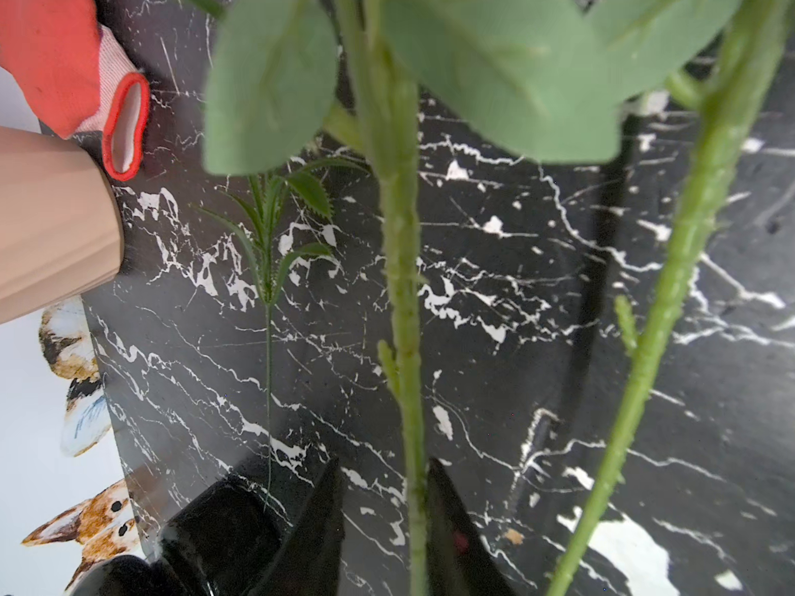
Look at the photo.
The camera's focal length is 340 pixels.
1. Turn the image a quarter turn counterclockwise. Which of the thick green plastic flower stem at (x=708, y=192) or the red glove at (x=82, y=84) would then be further right?
the thick green plastic flower stem
2. Under the convention that brightness falls off with distance from the lens in a depth image, which object shows up more dimly, the red glove at (x=82, y=84) or the thick green plastic flower stem at (x=708, y=192)?
the red glove
3. Turning the picture 90 degrees anticlockwise into portrait, which half would hold the red glove at (x=82, y=84), the bottom or top?
bottom
4. With pixel rows counted downward from the top edge, which has the larger row number, the red glove at (x=82, y=84) or the thick green plastic flower stem at (x=708, y=192)?
the thick green plastic flower stem
5. With one ping from a sonar on the camera, would it pick up the echo off the red glove at (x=82, y=84) after the one off the thick green plastic flower stem at (x=708, y=192)?
yes
6. Is less or more of the red glove at (x=82, y=84) found on the photo's left half than on its right half?
more
